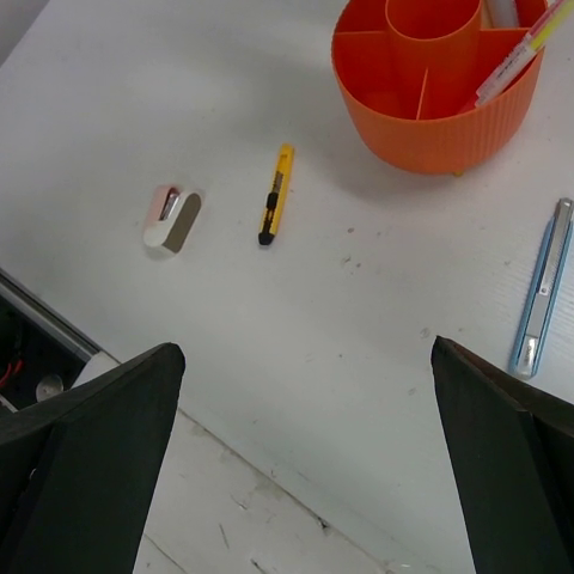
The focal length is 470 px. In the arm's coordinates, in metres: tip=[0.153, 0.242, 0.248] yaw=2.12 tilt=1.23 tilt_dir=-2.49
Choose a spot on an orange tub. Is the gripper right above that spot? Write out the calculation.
Orange tub: pixel (411, 59)
Spot straight below the gripper: (398, 412)
Gap right in the picture ≈ 0.037 m
Gap up in the picture ≈ 0.220 m
Picture right, in the arm's axes = (cos(yaw), sin(yaw)) = (cos(2.12), sin(2.12)) = (-0.522, 0.853)
Picture up, in the arm's axes = (-sin(yaw), cos(yaw)) = (-0.853, -0.522)
Move = gap right · picture right + gap up · picture up = 0.037 · (-0.522, 0.853) + 0.220 · (-0.853, -0.522) = (-0.207, -0.083) m
New position = tip + move = (0.153, 0.242) + (-0.207, -0.083) = (-0.054, 0.159) m
Length of the move = √((-0.207)² + (-0.083)²) = 0.223 m
Lined up (within 0.02 m)? 0.223 ≥ 0.02, so no
